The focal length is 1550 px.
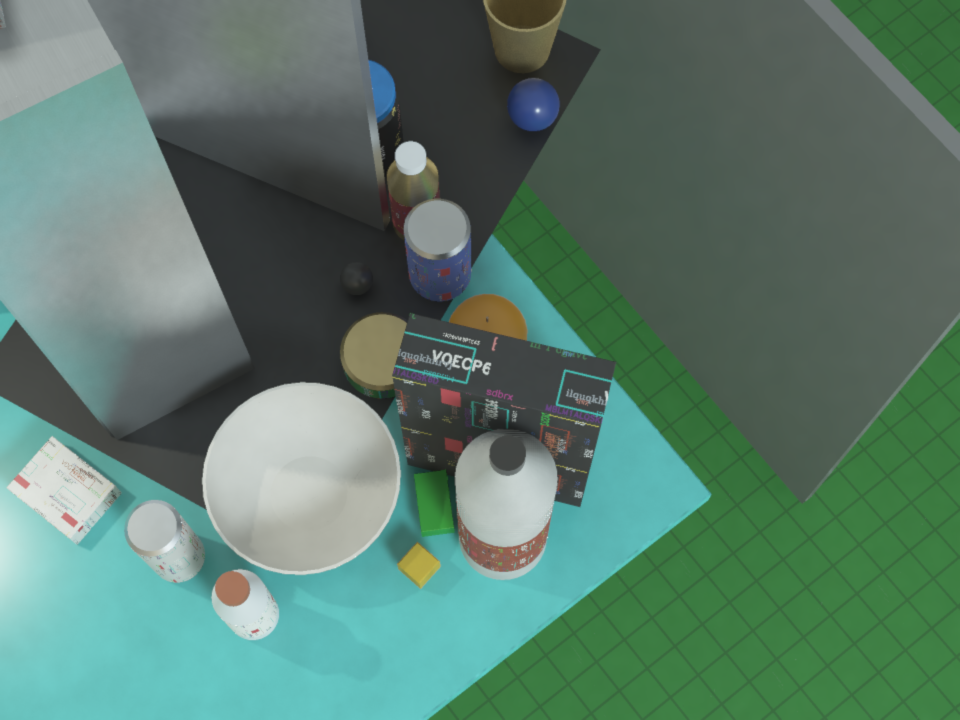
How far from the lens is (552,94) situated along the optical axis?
65.32 inches

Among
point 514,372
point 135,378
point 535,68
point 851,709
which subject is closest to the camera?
point 514,372

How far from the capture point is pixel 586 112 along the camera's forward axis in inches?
85.93

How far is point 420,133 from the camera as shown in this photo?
5.572ft

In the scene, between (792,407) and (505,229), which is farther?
(505,229)

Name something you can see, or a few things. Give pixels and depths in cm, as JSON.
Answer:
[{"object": "bottle", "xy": [245, 604], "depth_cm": 140.9}]

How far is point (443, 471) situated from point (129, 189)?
20.03 inches

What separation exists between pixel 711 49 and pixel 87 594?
89.6cm

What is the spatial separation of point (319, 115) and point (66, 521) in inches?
18.58

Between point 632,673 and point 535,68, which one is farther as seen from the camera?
point 632,673

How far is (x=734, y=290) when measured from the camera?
2.126 m

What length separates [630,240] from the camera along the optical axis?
7.727 ft

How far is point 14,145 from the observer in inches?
40.76

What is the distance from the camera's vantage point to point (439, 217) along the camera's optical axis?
1532 mm

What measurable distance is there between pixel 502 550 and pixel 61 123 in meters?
0.579

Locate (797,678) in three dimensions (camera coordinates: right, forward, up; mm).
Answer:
(482, 2348, -483)

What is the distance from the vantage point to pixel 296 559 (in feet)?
4.985

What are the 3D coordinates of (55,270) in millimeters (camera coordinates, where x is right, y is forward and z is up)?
(-332, 1212, 70)
